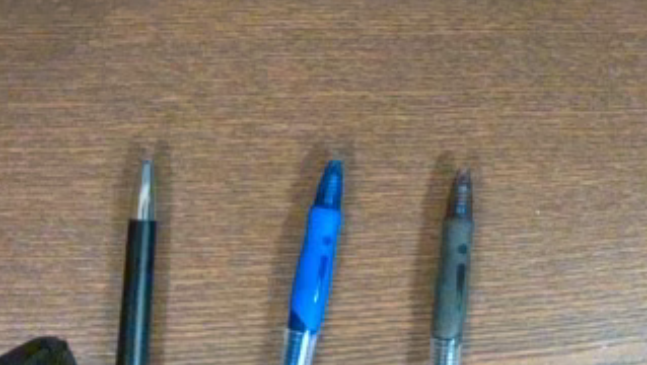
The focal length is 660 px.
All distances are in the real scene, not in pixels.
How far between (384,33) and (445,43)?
22 millimetres

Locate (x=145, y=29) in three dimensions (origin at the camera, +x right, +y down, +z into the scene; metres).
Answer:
(-0.061, -0.054, 0.234)

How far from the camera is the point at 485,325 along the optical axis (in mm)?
230

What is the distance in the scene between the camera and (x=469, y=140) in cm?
23.0

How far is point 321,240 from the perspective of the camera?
0.22 metres

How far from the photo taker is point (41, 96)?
23.5 centimetres

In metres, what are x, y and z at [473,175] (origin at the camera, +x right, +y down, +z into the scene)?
(0.054, -0.003, 0.230)

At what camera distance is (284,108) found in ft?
0.76

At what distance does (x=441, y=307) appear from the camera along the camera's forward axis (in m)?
0.22

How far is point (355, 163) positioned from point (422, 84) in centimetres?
3.7

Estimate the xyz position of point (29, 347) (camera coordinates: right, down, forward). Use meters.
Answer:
(-0.038, 0.021, 0.092)

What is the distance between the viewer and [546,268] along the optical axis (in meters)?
0.23

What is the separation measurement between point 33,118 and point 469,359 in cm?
17.1

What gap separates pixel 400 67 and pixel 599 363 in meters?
0.13

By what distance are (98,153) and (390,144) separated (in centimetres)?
10.0

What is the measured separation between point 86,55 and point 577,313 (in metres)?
0.19

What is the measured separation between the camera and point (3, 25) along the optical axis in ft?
0.77

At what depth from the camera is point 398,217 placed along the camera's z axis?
9.08 inches
